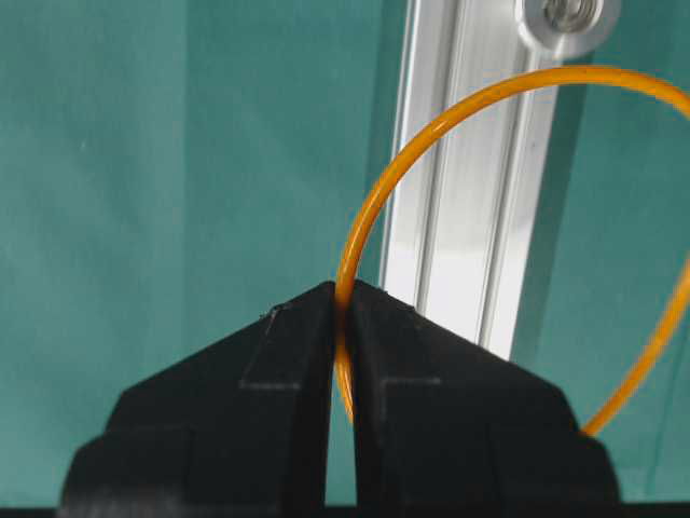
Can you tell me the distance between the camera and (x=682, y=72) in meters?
0.30

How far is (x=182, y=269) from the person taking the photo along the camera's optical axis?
1.069 feet

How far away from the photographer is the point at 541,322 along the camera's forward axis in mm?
348

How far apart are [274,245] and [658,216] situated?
7.02 inches

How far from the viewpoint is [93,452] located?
0.07 meters

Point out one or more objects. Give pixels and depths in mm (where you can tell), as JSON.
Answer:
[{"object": "shaft", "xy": [566, 16], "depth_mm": 226}, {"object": "rail", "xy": [474, 216], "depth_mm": 292}, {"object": "rubber", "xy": [431, 134]}]

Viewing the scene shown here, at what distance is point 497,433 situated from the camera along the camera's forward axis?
0.249 feet

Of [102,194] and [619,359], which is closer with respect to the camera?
[102,194]

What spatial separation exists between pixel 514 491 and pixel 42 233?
29.1 centimetres

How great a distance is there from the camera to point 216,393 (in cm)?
8.3

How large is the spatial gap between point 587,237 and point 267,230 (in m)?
0.15

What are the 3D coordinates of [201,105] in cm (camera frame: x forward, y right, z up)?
(29.6, -5.9, 6.9)

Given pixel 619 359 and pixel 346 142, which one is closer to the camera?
pixel 346 142

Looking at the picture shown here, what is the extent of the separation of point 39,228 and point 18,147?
37mm

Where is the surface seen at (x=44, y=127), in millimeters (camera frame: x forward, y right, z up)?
(297, -125, 60)

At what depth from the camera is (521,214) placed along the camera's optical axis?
290mm

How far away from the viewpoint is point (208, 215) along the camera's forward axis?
0.32 metres
